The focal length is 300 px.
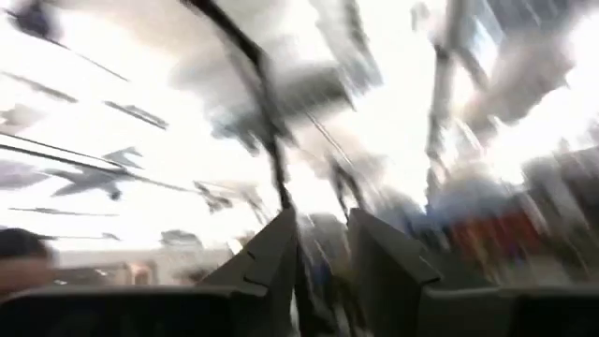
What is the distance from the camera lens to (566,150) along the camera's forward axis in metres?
2.713

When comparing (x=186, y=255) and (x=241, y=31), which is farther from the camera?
(x=186, y=255)

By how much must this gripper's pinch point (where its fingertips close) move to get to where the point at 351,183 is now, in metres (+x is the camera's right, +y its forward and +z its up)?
(0.546, 3.094, -0.140)

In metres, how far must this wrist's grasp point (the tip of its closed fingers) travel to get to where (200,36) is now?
1.752

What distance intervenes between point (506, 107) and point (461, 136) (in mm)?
405

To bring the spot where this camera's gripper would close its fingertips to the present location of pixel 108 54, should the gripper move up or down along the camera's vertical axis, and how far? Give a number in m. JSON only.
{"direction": "up", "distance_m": 0.625}

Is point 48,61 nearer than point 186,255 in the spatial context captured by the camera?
Yes

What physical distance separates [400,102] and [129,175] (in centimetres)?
237.8

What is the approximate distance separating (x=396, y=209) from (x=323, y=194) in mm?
791

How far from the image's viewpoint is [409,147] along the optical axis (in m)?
2.809

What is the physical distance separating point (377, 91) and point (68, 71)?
74.55 inches

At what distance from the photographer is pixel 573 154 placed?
274.6 cm

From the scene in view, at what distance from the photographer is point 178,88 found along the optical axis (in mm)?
1916

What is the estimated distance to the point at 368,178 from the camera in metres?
3.185

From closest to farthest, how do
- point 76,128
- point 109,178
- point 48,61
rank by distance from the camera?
point 48,61 → point 76,128 → point 109,178

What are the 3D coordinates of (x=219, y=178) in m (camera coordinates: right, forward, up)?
(-0.778, 2.993, -0.093)

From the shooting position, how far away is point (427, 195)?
3.117m

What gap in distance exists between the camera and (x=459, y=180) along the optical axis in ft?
9.989

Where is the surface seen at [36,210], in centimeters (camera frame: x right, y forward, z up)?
(-237.1, 272.4, -37.4)

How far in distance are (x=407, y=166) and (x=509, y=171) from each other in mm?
960

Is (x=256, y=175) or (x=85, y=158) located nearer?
(x=85, y=158)

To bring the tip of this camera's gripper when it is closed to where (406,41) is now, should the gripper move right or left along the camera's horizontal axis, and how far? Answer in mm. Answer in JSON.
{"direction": "right", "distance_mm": 640}

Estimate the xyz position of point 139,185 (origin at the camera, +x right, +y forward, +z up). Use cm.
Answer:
(-151.8, 289.5, -16.2)

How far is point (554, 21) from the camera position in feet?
5.818

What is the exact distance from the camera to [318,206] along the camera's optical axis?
9.933 feet

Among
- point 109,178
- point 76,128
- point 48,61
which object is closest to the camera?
point 48,61

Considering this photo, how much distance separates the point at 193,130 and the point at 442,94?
187.8 cm
